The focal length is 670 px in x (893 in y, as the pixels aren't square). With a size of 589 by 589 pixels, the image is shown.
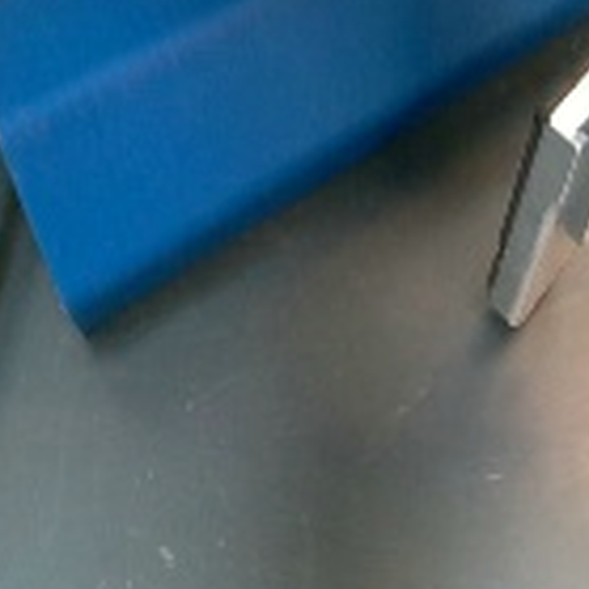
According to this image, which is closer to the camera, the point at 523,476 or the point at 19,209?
the point at 523,476

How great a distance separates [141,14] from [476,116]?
0.279 feet

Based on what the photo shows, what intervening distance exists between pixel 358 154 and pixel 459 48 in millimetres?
27

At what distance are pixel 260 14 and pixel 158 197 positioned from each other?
0.098 ft

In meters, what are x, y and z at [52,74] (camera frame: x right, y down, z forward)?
(-0.038, -0.026, 0.104)

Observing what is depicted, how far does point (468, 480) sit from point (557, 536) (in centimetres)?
1.6

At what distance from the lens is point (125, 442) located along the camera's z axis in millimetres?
126

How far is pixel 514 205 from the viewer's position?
0.128 metres

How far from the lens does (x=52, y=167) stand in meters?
0.106

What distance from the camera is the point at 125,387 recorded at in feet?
0.428

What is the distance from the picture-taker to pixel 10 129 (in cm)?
10.1

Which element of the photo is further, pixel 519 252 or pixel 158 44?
pixel 519 252

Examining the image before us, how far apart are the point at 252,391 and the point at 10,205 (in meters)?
0.065

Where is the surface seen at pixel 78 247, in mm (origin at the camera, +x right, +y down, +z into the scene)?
(-37, -6, 115)

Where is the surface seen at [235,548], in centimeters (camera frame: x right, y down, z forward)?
(-1.0, 3.3, 11.6)

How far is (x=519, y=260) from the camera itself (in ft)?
0.428

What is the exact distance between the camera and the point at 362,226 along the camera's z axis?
145mm

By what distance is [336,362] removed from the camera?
0.431 feet

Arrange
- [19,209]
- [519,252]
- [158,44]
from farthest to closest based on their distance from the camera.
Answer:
[19,209], [519,252], [158,44]

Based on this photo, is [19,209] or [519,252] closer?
[519,252]

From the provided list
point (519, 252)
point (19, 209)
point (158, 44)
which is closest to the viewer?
point (158, 44)

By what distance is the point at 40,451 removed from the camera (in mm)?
126

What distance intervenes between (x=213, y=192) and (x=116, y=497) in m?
0.045
